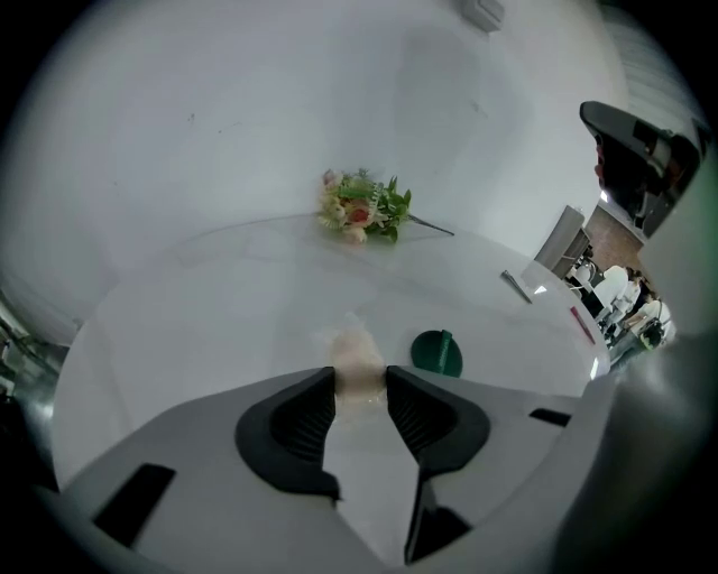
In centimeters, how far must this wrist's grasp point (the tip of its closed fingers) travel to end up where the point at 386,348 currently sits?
5.1

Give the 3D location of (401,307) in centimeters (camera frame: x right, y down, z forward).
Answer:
(4.9, 2.5, 19.6)

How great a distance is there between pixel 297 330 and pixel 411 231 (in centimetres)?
31.5

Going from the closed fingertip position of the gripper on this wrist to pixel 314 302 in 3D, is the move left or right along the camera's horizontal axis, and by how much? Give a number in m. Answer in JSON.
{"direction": "left", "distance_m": 0.057}

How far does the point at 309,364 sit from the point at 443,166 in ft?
1.54

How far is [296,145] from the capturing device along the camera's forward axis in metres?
0.24

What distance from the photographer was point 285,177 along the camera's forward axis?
274 mm

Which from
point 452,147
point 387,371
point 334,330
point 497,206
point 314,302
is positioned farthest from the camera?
point 497,206

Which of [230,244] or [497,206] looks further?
[497,206]

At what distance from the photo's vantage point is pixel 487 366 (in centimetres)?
15.3

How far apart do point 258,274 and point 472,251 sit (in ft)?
1.41

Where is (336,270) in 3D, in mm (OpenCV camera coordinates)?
(-31, -22, 226)

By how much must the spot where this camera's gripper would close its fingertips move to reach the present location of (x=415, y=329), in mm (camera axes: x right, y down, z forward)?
(54, -7, 67)

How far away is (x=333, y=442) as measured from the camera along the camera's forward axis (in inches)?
3.81

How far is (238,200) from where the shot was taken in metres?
0.27

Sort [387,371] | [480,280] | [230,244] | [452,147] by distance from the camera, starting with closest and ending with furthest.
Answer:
[387,371]
[230,244]
[480,280]
[452,147]

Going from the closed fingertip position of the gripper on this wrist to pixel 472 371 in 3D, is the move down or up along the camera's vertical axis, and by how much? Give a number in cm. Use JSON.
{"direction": "down", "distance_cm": 3.6}

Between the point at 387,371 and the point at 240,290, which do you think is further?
the point at 240,290

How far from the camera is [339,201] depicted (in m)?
0.25

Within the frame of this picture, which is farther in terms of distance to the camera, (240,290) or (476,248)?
(476,248)

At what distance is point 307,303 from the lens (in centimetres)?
18.1

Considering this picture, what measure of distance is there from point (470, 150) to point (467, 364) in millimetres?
472

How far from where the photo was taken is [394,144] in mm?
275

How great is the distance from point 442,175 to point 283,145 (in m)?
0.35

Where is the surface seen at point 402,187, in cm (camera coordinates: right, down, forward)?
(9.7, -22.5, 34.6)

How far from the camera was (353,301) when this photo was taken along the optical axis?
193mm

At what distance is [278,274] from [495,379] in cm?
28.5
